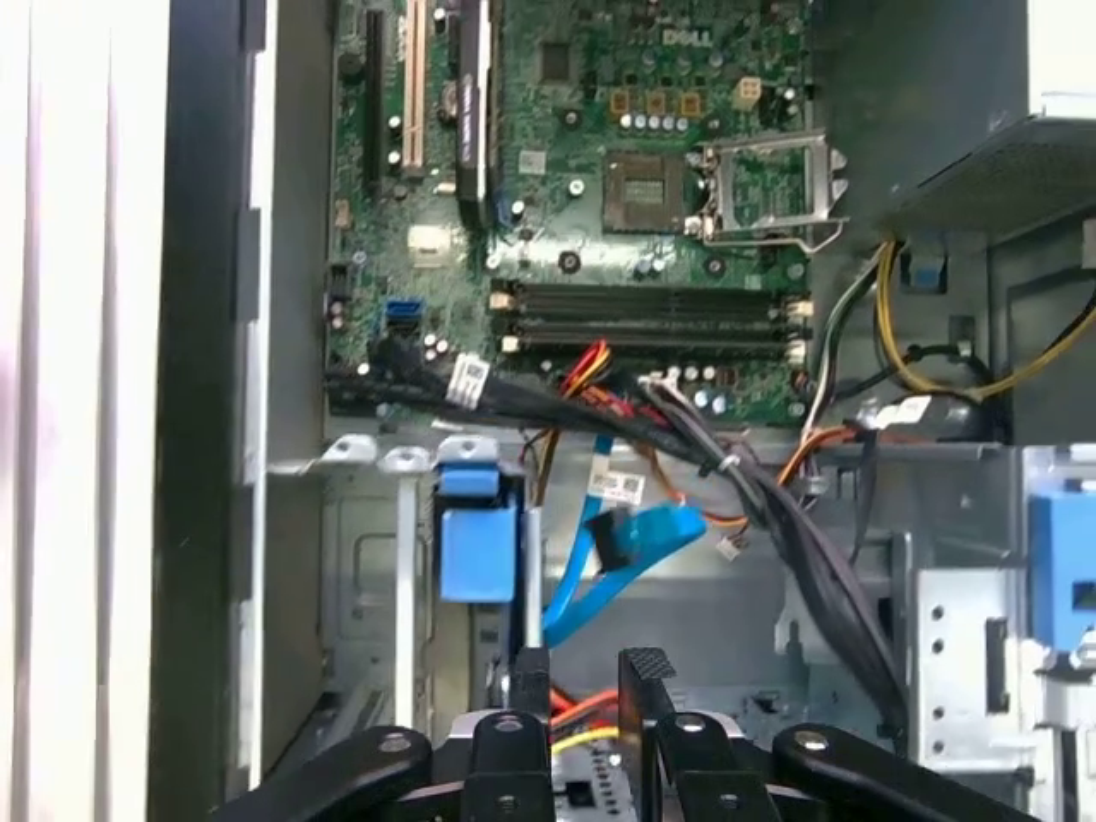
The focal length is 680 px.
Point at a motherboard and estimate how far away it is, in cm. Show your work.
Location: (565, 175)
Opposite edges: (332, 197), (828, 215)
Span in pixels = √((828 - 332)² + (215 - 197)²) = 496 px
Real span ≈ 24.4 cm
Distance from the camera = focal length · real span / span in pixels = 680 · 24.4 / 496 = 33.5 cm
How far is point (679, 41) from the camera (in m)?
0.352
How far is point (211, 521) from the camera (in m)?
0.178
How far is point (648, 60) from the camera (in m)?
0.346
